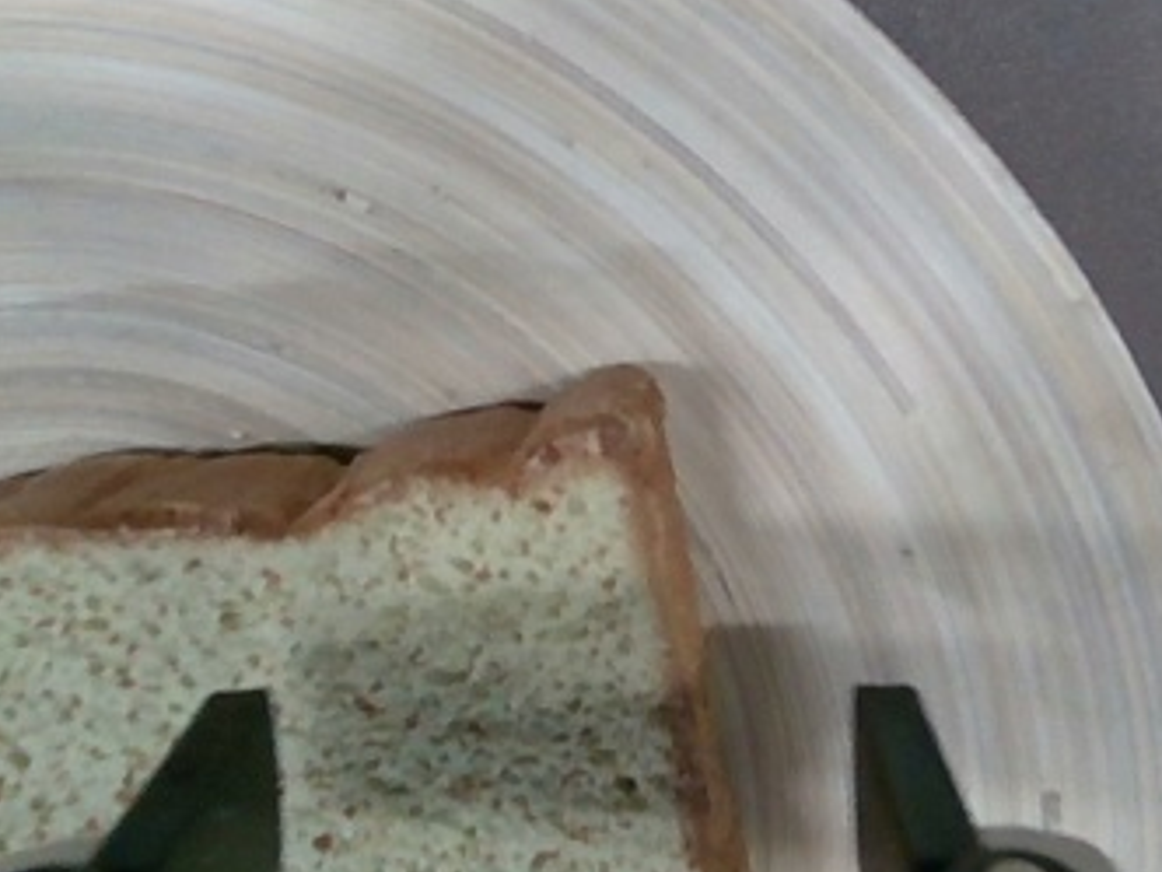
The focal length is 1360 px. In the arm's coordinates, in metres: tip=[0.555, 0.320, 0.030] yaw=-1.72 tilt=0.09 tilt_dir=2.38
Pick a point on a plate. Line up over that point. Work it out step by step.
Plate: at (64, 50)
Going straight down, the gripper lands at: (563, 740)
Error right in the picture ≈ -0.056 m
Error up in the picture ≈ 0.084 m
Picture right, in the arm's axes = (cos(yaw), sin(yaw)) = (cos(-1.72), sin(-1.72)) = (-0.149, -0.989)
Picture up, in the arm's axes = (-sin(yaw), cos(yaw)) = (0.989, -0.149)
Move = error right * picture right + error up * picture up = -0.056 * (-0.149, -0.989) + 0.084 * (0.989, -0.149) = (0.091, 0.043) m
New position = tip + move = (0.555, 0.320) + (0.091, 0.043) = (0.646, 0.363) m
Distance to move = sqrt(0.091^2 + 0.043^2) = 0.101 m
Lined up already (within 0.02 m)? 0.101 >= 0.02, so no
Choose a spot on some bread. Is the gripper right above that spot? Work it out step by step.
Bread: at (460, 607)
Going straight down, the gripper lands at: (563, 740)
Error right in the picture ≈ -0.011 m
Error up in the picture ≈ 0.020 m
Picture right, in the arm's axes = (cos(yaw), sin(yaw)) = (cos(-1.72), sin(-1.72)) = (-0.149, -0.989)
Picture up, in the arm's axes = (-sin(yaw), cos(yaw)) = (0.989, -0.149)
Move = error right * picture right + error up * picture up = -0.011 * (-0.149, -0.989) + 0.020 * (0.989, -0.149) = (0.021, 0.008) m
New position = tip + move = (0.555, 0.320) + (0.021, 0.008) = (0.576, 0.328) m
Distance to move = sqrt(0.021^2 + 0.008^2) = 0.022 m
Lined up (within 0.02 m)? 0.022 >= 0.02, so no
